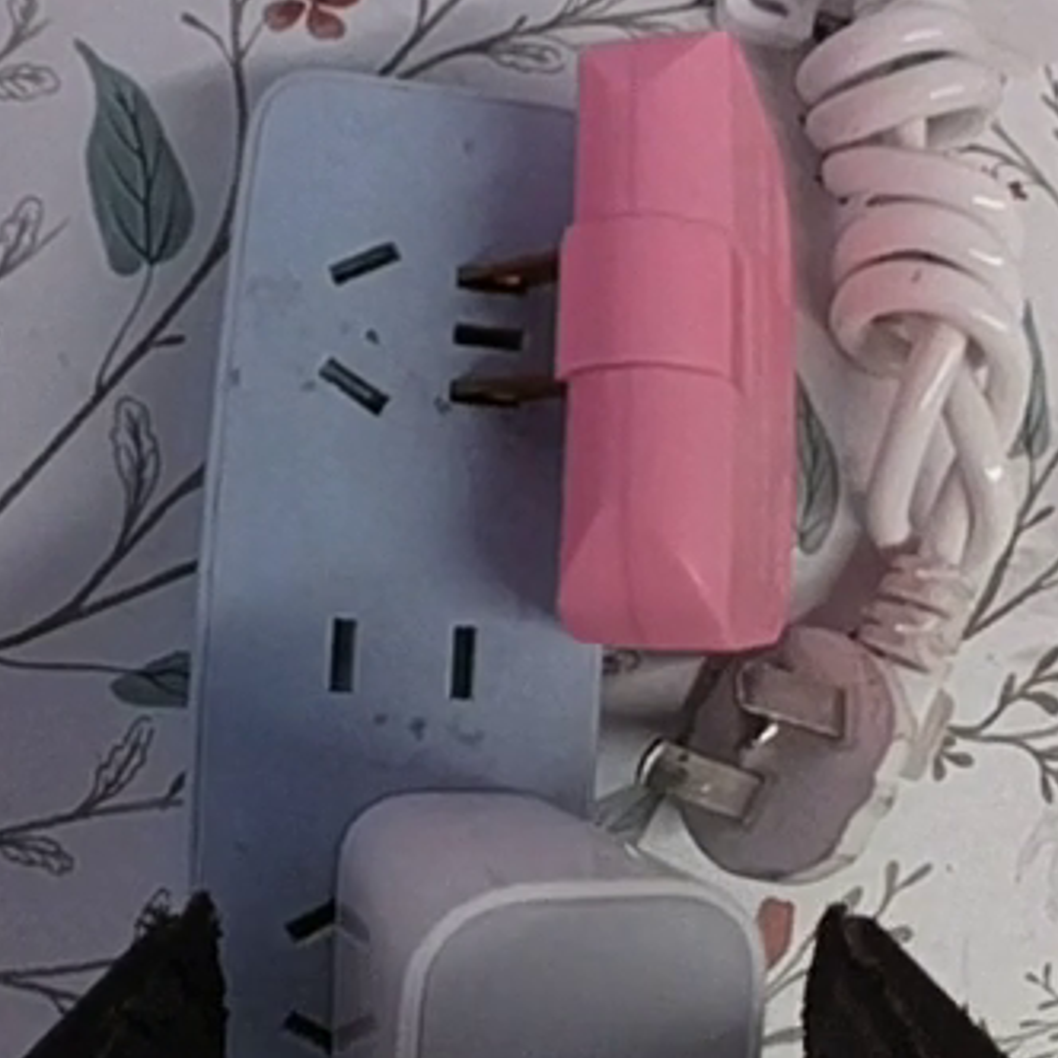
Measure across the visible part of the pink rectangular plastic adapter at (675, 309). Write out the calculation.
Real span: about 6.0 cm
Endpoints: (675, 36), (675, 651)
Span in pixels = 651 - 36 = 615 px
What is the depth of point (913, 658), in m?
0.137
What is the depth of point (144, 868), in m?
0.125
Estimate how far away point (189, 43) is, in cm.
14.2
